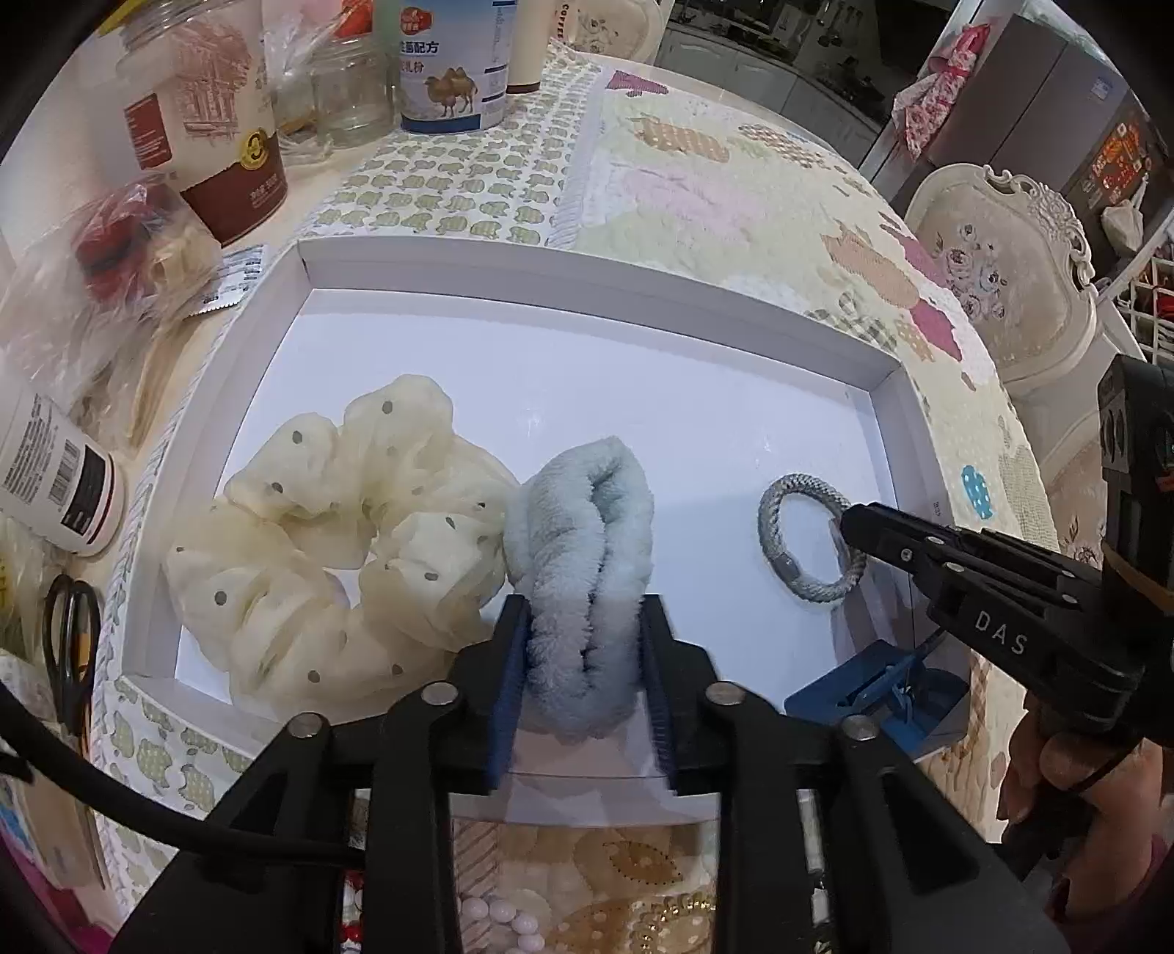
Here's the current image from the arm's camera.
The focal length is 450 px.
- Hey, can you tell me if the light blue fluffy scrunchie is wider than 5 cm? (yes/no)
- No
- Relative to where the white tray at [727, 392] is, is the light blue fluffy scrunchie closer to the lens or farther from it?
- Closer
